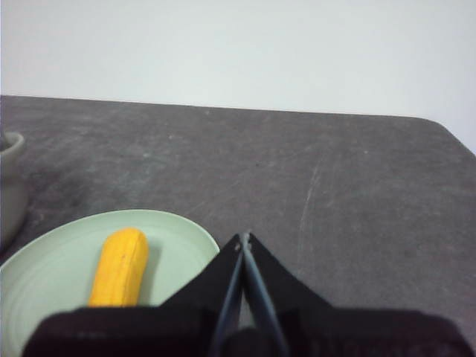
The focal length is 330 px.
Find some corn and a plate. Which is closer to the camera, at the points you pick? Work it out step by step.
Corn: pixel (120, 266), depth ~ 28.5 cm
Plate: pixel (52, 260), depth ~ 33.4 cm
Comparison: 28.5 < 33.4
Closer: corn
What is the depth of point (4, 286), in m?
0.29
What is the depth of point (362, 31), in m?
0.69
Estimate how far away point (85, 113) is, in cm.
73.9
